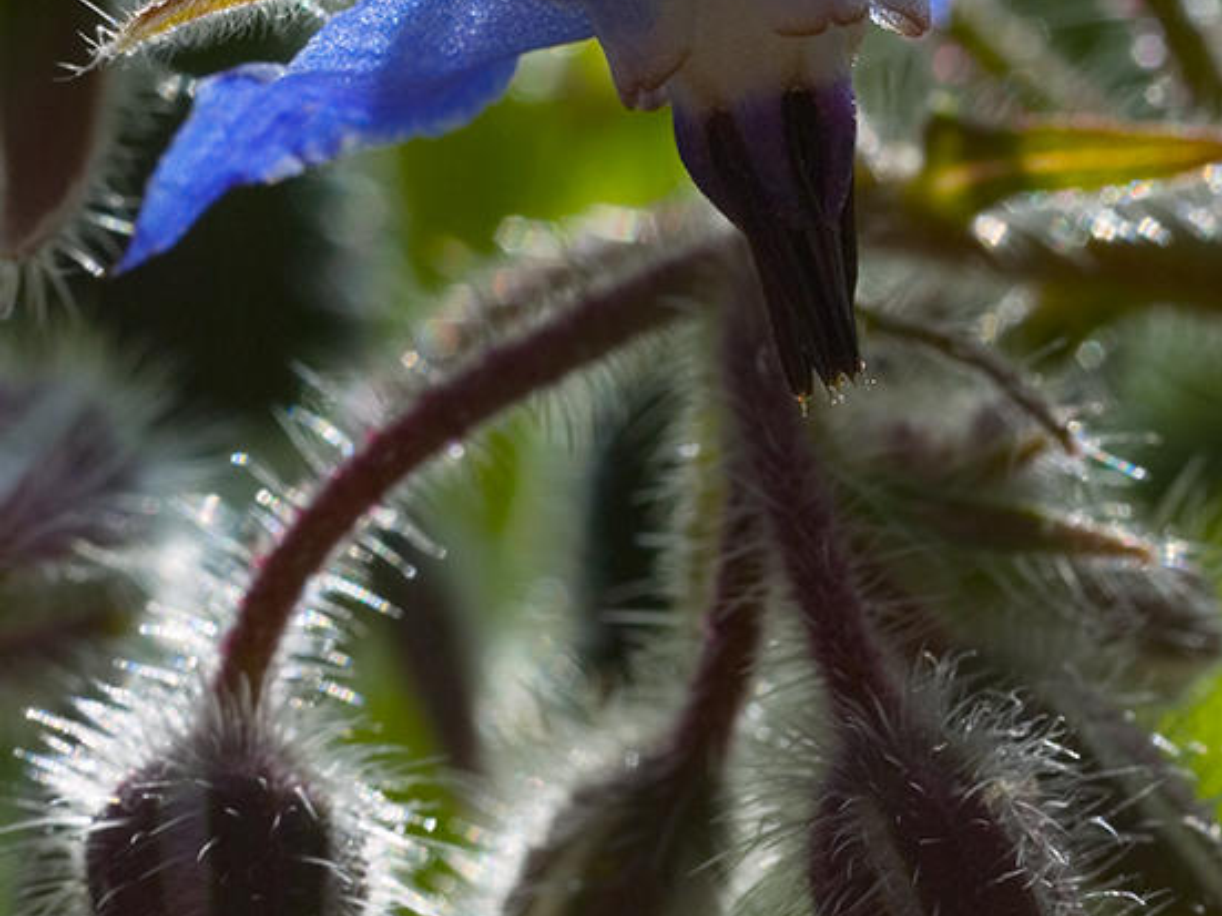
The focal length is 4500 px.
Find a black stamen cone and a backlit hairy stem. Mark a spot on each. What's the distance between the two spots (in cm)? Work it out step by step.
Black stamen cone: at (790, 216), depth ~ 8.9 cm
Backlit hairy stem: at (442, 431), depth ~ 9.9 cm
Offset across the image ~ 0.9 cm
Depth offset = 9.9 - 8.9 = 1.0 cm
Total distance = sqrt(offset across the image**2 + depth offset**2) = sqrt(0.9**2 + 1.0**2) = 1.3 cm
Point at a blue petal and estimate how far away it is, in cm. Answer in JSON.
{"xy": [349, 92], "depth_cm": 8.8}
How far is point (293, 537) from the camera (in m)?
0.097
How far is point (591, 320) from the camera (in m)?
0.100
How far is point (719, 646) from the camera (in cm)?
9.9
